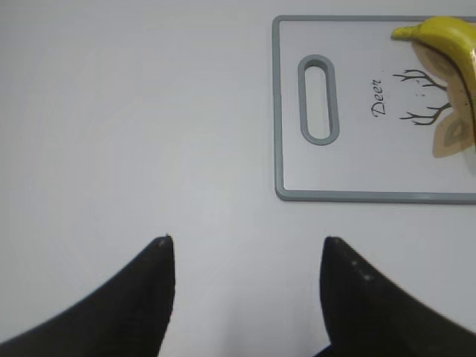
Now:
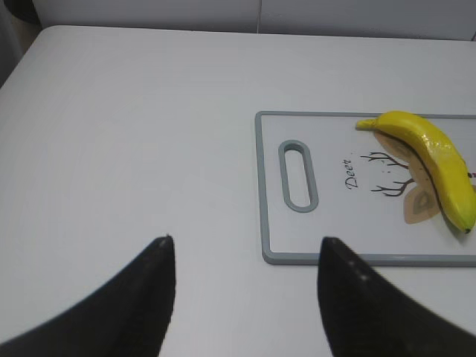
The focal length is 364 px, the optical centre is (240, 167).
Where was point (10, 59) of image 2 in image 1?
out of view
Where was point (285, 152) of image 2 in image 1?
[306, 70]
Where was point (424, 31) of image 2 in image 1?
out of view
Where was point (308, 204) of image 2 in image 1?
[327, 135]
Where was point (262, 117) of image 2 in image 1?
[281, 24]
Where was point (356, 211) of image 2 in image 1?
[380, 143]
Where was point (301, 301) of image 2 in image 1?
[313, 240]
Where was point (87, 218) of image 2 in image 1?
[93, 149]
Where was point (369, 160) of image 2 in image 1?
[402, 80]
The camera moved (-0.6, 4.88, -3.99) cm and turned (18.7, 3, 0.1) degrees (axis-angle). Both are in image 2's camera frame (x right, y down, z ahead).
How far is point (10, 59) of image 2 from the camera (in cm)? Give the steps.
In image 1: out of view, so can't triangulate
Depth ≈ 63.4 cm
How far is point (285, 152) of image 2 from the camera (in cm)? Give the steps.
In image 1: (306, 70)
Lens distortion: small
Without the rotation = (306, 70) rotated by (-18.7, -3, -0.1) degrees = (285, 191)
Disparity in y = 191 - 152 = 39 px
Pixels from centre = 191 - 167 = 24 px
Depth = (focal length · move down - pixels from centre · move ahead) / disparity = (364 · 4.88 - 24 · (-3.99)) / 39 = (1776.32 - (-95.76)) / 39 = 1872.08 / 39 = 48.0 cm
